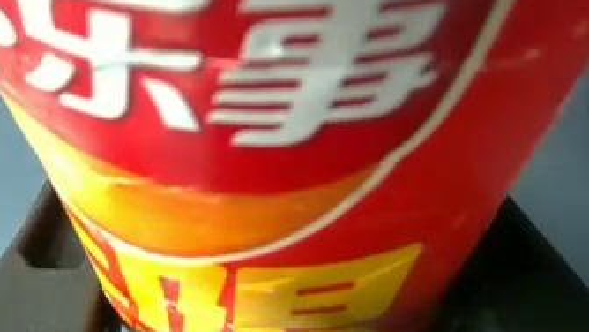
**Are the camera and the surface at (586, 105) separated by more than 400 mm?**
no

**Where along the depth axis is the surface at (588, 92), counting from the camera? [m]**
I'd say 0.310 m.

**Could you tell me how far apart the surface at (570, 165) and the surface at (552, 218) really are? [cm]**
The distance is about 3.9 cm.

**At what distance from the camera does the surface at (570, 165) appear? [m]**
Approximately 0.324 m.

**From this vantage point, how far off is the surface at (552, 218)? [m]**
Around 0.303 m.

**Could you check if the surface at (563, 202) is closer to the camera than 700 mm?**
yes

